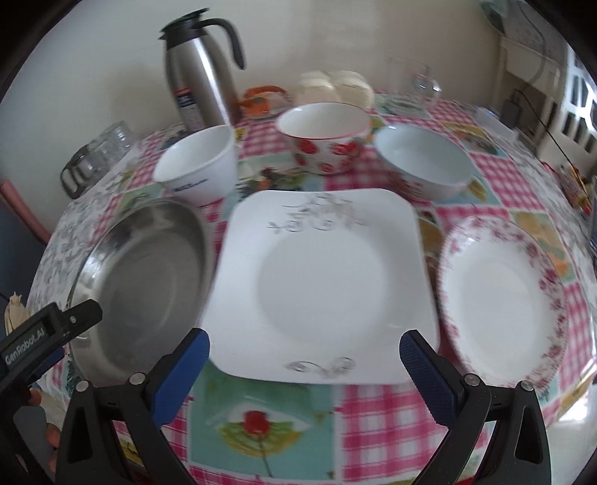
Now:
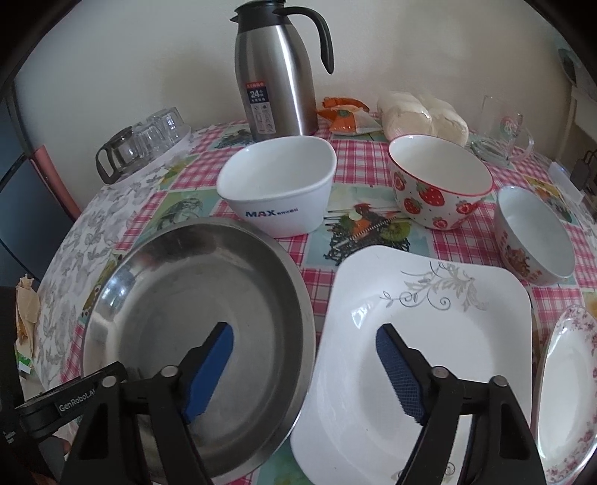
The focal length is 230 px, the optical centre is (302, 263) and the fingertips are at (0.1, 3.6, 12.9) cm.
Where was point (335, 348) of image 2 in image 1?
[231, 271]
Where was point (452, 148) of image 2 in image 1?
[333, 107]
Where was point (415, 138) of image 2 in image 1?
[305, 107]
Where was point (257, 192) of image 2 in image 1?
[179, 172]
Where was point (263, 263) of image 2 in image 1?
[191, 223]
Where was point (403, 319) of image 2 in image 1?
[290, 242]
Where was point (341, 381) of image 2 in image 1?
[238, 295]
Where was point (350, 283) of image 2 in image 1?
[242, 222]
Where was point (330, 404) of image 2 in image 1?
[229, 312]
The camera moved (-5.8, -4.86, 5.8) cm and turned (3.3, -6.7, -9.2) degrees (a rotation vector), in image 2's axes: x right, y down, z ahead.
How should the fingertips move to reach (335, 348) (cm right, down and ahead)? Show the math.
Match in image 1: (231, 271)
Lens distortion: small
Corrected for the turn = (231, 271) rotated by (-3.3, 6.7, 9.2) degrees = (258, 275)
Shift in x = 258 - 335 = -77 px
Pixels from centre = 258 - 302 = -44 px
Depth = (focal length * move right - pixels from centre * move ahead) / shift = (230 * (-5.8) - (-44) * 5.8) / (-77) = (-1334 - (-255.2)) / (-77) = -1078.8 / (-77) = 14.0 cm
Right of the camera ~ 2.1 cm
Down from the camera ~ 5.5 cm
Offset = (right, down, depth) - fingertips = (2.1, 5.5, 14.0) - (0.1, 3.6, 12.9) = (2.0, 1.9, 1.1) cm
Between the fingers? no
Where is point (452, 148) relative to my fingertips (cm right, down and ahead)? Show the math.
Match in image 1: (333, 107)
Lens distortion: too large to triangulate
Depth by eye ~ 19.7 cm
Right of the camera ~ 17.0 cm
Down from the camera ~ -13.1 cm
Offset = (right, down, depth) - fingertips = (17.0, -13.1, 19.7) - (0.1, 3.6, 12.9) = (16.9, -16.7, 6.8) cm
Between the fingers? no
